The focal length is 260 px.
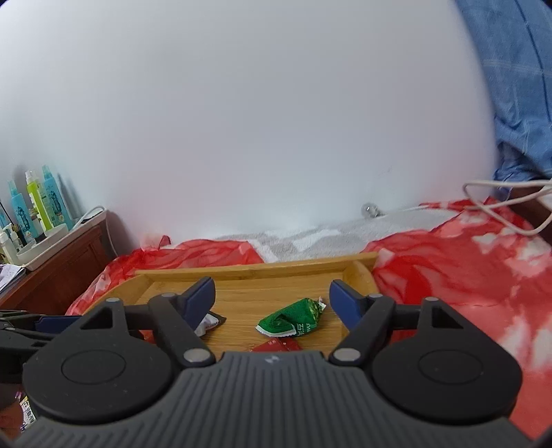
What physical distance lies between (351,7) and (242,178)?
0.404 m

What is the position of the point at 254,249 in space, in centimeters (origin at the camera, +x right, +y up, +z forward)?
(-3.1, -4.7, 40.7)

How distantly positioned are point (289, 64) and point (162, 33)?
0.283 m

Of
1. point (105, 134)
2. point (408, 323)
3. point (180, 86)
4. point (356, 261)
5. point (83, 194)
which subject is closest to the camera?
point (408, 323)

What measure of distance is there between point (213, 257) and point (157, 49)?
0.447 meters

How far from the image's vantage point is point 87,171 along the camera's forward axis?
0.570m

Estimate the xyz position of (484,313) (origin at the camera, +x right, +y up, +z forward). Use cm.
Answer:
(19.8, -8.8, 16.9)

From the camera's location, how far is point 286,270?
0.307 meters

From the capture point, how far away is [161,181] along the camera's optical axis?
1.786 ft

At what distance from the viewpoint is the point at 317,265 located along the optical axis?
295 millimetres

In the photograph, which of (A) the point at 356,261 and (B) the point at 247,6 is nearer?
(A) the point at 356,261

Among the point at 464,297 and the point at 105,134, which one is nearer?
the point at 464,297

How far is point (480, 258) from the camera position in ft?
0.801

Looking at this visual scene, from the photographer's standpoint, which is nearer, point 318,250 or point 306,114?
point 318,250

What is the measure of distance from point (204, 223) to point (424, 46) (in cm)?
59.2

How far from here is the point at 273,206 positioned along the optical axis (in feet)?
1.717

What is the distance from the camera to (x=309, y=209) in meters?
0.511

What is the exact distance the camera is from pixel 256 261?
0.379 m

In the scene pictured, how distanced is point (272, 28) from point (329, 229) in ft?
1.278

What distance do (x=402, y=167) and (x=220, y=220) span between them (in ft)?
1.288

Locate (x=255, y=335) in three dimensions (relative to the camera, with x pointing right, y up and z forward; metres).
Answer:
(-0.017, -0.111, 0.230)

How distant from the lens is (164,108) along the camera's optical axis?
471 millimetres

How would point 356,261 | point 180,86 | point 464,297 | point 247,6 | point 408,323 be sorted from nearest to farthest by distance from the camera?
point 408,323 → point 464,297 → point 356,261 → point 247,6 → point 180,86
